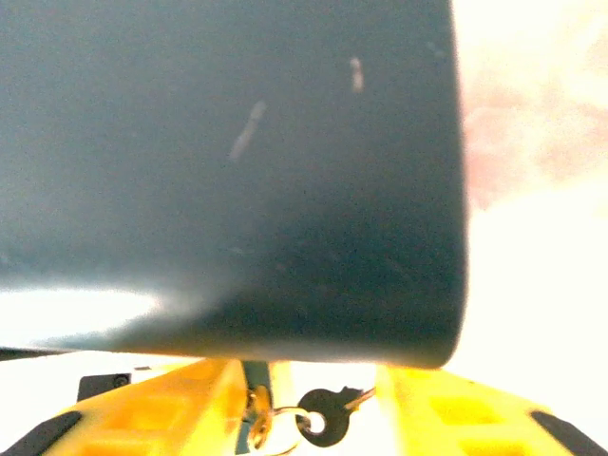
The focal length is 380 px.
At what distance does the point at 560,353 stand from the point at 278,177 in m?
0.109

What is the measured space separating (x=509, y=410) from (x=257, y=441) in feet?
0.225

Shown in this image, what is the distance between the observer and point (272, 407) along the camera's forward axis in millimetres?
112

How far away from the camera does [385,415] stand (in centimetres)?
8.1

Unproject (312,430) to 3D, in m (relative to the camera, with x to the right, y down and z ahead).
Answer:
(0.003, 0.070, 0.132)

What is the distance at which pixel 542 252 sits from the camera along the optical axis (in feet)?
0.379

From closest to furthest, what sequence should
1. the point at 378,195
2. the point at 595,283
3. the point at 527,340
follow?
the point at 378,195
the point at 595,283
the point at 527,340

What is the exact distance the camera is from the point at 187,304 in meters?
0.056

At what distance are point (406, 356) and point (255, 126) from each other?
1.66 inches

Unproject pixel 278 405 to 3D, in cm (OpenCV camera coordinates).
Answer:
(-0.8, 5.5, 11.9)

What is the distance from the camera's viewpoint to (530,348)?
12.2 centimetres

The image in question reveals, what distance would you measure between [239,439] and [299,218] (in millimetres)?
77

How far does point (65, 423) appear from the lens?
0.062 metres

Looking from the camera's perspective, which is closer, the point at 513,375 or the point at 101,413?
the point at 101,413

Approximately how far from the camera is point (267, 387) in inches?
4.46

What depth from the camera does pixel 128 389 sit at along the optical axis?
0.073m

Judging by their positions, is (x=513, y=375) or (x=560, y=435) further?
(x=513, y=375)

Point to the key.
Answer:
[322,422]
